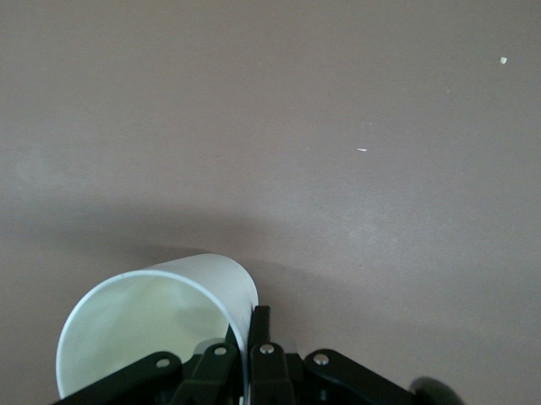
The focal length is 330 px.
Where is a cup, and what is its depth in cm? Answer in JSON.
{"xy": [173, 305], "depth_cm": 19.4}
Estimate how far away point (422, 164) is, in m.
0.23
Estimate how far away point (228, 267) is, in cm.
18.9
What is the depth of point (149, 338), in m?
0.17
